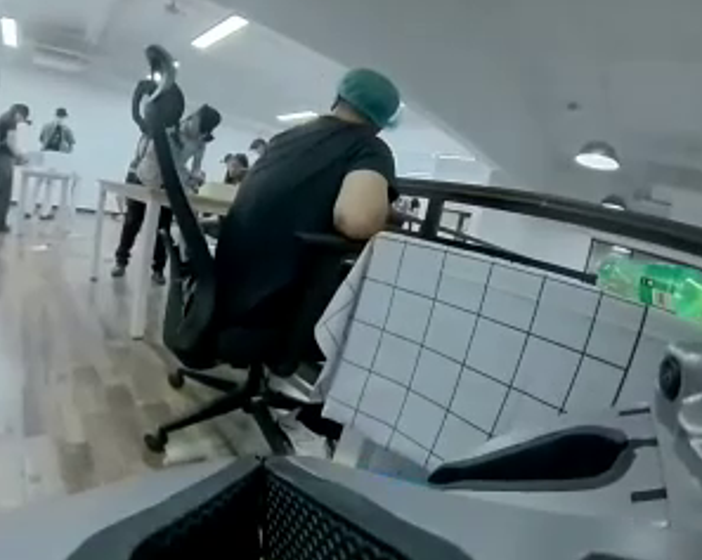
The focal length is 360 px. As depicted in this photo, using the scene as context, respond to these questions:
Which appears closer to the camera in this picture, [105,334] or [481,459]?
[481,459]

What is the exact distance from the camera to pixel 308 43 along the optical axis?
258.8 centimetres

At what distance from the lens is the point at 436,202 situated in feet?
5.020

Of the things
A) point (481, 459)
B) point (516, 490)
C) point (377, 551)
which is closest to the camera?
point (377, 551)

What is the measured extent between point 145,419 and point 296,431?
50.0 cm

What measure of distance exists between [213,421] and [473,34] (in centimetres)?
436.1

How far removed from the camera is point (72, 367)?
3.546 ft

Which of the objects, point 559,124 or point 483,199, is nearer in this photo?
point 483,199

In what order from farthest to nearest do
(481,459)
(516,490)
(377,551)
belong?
1. (481,459)
2. (516,490)
3. (377,551)

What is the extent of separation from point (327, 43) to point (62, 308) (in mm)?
2803

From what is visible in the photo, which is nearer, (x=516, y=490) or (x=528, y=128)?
(x=516, y=490)

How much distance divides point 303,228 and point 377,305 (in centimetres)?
35.0

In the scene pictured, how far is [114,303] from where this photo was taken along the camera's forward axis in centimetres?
182.1

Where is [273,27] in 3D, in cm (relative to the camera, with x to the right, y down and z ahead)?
(-49.7, -192.7, 234.4)

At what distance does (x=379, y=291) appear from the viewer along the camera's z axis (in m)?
0.562

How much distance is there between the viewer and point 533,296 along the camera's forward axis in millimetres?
427

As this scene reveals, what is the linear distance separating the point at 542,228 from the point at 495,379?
7.074m

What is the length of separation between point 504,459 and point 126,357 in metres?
1.544

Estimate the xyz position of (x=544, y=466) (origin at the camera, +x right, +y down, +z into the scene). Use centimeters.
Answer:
(9.7, 8.8, 16.0)

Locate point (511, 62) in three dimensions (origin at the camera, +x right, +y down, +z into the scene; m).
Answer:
(2.106, -2.652, 4.097)

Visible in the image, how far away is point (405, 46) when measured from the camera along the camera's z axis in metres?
3.158

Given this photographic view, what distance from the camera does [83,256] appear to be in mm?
2648

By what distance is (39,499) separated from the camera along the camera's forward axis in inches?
21.12
